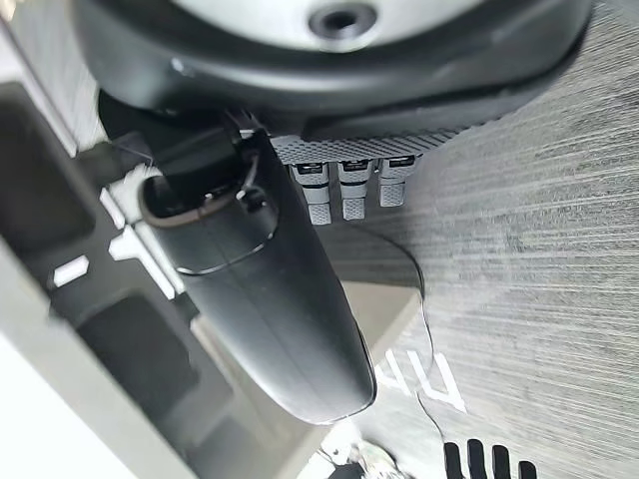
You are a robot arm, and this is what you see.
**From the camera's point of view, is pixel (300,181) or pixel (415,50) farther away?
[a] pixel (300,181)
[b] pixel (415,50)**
[a]

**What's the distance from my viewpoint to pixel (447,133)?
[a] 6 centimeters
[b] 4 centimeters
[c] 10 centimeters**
[a]

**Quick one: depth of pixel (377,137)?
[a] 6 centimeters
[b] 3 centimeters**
[a]

